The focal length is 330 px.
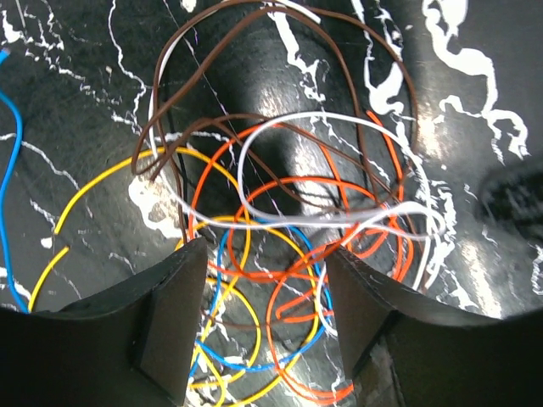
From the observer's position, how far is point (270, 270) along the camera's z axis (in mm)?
189

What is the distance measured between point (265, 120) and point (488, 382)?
13.8 centimetres

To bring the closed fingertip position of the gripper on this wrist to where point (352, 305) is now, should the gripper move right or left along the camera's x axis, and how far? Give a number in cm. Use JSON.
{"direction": "right", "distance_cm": 2.8}

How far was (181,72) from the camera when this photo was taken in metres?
0.15

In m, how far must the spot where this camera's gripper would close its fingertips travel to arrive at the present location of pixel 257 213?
0.03

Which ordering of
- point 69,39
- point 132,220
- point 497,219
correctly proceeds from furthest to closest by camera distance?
1. point 497,219
2. point 132,220
3. point 69,39

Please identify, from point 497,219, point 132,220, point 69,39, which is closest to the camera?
point 69,39

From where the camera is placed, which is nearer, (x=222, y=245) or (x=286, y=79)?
(x=286, y=79)

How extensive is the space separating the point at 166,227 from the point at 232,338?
3.15 inches

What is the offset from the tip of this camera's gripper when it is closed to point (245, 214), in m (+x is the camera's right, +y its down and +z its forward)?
(-0.012, -0.015, 0.023)

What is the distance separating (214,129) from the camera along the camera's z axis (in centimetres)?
16.1

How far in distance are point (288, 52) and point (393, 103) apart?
0.06 meters

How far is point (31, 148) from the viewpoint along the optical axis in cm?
15.5

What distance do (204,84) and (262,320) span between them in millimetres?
136

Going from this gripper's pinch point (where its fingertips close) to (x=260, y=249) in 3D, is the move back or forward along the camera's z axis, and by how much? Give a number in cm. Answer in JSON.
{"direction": "forward", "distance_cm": 3.5}

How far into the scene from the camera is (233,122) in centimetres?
16.1

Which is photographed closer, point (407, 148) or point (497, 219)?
point (407, 148)

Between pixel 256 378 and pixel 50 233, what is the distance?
149 mm

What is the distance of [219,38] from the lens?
149mm

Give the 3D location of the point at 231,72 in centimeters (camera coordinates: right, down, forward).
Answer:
(-1.9, -6.3, 15.4)

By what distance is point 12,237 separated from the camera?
0.17 meters

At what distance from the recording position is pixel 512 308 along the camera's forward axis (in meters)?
0.22

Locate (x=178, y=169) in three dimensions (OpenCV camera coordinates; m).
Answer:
(-0.047, -0.019, 0.165)

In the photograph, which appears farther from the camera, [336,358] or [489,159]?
[336,358]

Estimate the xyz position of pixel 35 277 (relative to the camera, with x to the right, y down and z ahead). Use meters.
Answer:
(-0.127, 0.038, 0.174)

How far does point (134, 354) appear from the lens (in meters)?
0.07
